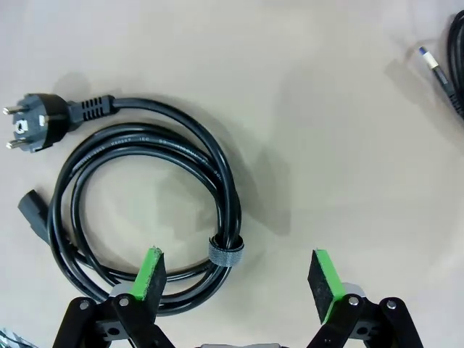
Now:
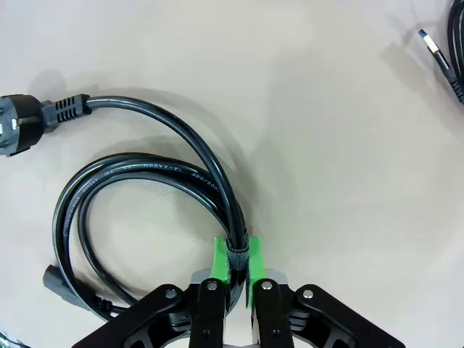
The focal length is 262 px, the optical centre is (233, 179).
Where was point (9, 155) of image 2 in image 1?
[33, 151]
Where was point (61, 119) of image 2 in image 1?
[88, 118]
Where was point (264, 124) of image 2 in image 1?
[275, 132]
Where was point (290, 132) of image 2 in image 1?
[299, 140]
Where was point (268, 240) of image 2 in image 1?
[275, 240]
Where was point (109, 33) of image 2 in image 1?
[135, 41]
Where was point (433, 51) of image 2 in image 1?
[432, 67]
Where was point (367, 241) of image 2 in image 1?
[368, 245]
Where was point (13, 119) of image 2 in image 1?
[40, 116]
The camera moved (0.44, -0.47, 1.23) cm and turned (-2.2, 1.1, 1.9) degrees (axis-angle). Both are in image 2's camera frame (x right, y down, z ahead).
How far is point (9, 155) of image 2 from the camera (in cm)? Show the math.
In image 1: (33, 151)
Lens distortion: too large to triangulate
Depth by eye: about 11.1 cm
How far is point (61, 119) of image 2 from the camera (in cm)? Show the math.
In image 1: (88, 118)
Lens distortion: too large to triangulate
Depth by eye: about 12.4 cm
